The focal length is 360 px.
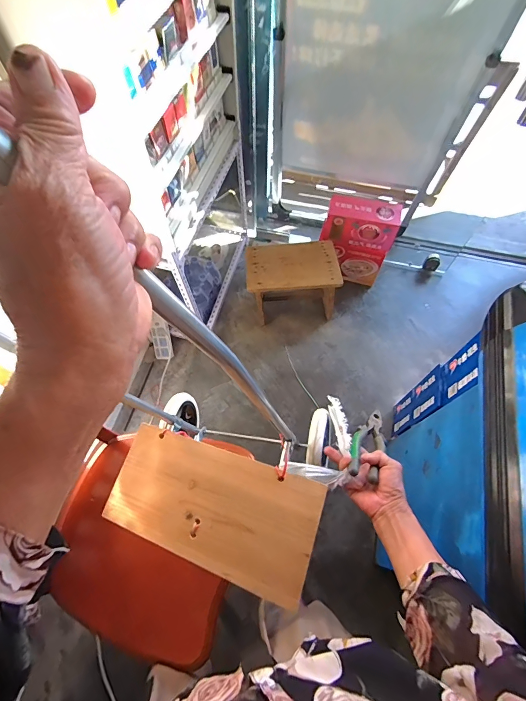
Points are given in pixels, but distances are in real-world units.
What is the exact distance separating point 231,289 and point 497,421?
1.223m

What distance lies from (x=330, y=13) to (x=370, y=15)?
0.112 m

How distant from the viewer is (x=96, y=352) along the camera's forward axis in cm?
13.1

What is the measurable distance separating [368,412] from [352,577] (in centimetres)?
53.9

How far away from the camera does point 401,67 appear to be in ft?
3.676

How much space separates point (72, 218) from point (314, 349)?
140.7 cm

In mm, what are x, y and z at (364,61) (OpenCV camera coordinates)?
(315, -900, 1118)

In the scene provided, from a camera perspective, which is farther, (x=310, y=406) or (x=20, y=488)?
(x=310, y=406)

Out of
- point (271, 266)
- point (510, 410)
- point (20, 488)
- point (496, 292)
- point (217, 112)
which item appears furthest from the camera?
point (496, 292)

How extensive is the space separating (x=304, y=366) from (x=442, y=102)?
1.018m

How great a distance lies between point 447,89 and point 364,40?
1.042 ft

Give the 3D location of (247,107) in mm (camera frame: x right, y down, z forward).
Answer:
(-57, -883, 1302)

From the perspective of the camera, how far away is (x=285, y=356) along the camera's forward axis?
1.453 metres

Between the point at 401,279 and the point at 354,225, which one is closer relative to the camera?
the point at 354,225

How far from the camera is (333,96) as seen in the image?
1.222 metres

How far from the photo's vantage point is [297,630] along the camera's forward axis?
0.469m

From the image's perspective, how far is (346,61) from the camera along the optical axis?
112.5 cm

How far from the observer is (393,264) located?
1625 mm

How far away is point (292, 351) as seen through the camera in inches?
58.78

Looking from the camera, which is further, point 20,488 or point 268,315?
point 268,315

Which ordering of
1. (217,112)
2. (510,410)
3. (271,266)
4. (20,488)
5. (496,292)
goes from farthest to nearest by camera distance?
(496,292) > (271,266) > (217,112) > (510,410) > (20,488)

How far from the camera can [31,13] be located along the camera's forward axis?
0.561 metres

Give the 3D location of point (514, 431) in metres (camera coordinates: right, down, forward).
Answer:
(0.367, 0.119, 0.531)
